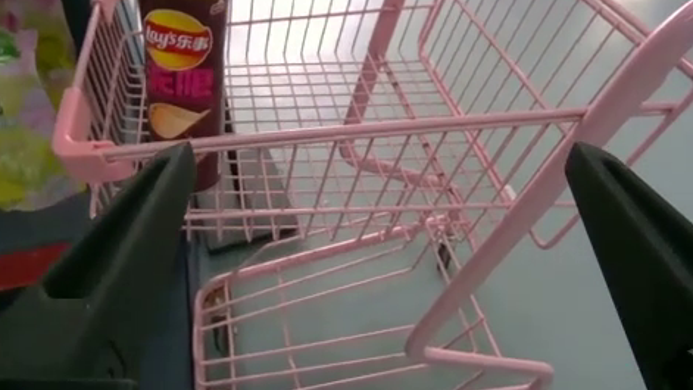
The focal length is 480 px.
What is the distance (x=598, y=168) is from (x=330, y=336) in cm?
92.8

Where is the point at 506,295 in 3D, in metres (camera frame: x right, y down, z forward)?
(0.360, 0.225, 1.101)

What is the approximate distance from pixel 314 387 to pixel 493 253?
54.9cm

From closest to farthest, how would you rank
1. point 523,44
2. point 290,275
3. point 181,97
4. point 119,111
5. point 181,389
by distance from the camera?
point 181,97, point 119,111, point 181,389, point 290,275, point 523,44

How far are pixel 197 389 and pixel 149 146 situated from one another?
0.619 meters

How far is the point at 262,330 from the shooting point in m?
0.961

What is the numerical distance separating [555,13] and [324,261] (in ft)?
5.576

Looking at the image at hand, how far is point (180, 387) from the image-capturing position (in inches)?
32.70

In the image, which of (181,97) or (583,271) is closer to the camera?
(181,97)

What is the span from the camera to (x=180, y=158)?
0.112m

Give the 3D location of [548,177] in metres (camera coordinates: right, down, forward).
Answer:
(0.162, -0.014, 0.391)

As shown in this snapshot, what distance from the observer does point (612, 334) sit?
1054 millimetres

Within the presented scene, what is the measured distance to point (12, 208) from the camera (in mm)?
554

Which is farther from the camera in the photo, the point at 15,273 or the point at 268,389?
the point at 268,389

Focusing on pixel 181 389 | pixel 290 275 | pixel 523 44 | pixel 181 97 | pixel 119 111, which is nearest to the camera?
pixel 181 97

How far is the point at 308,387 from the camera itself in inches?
33.90

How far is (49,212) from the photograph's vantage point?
55.9 cm

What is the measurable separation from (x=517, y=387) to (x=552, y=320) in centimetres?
25.4

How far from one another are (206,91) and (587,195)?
32.5cm

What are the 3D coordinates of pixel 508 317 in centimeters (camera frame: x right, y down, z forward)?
(35.1, 26.6, 106.6)

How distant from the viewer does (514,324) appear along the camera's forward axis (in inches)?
41.61

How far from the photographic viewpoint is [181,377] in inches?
33.05

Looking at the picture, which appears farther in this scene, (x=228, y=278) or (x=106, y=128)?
(x=228, y=278)
